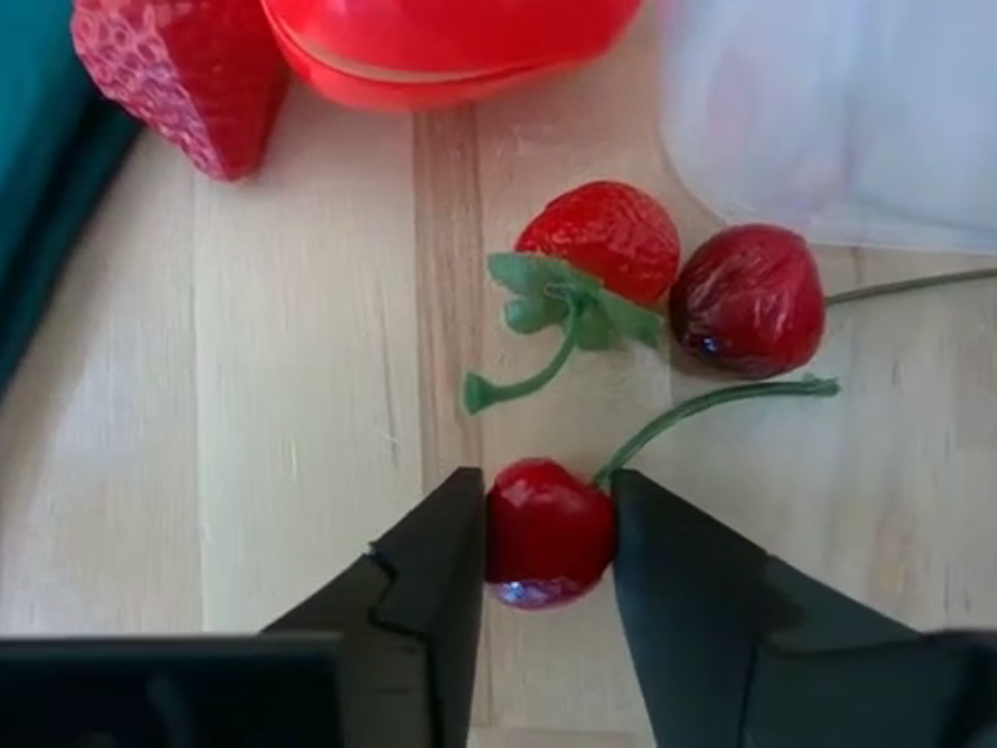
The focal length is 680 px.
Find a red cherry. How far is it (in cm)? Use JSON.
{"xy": [547, 532], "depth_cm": 9.8}
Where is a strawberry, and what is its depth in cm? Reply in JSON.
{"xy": [603, 244], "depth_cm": 9.9}
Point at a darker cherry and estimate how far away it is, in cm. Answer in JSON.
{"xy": [748, 300], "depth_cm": 9.6}
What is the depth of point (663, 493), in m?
0.095
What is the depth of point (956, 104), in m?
0.107
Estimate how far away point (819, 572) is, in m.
0.109
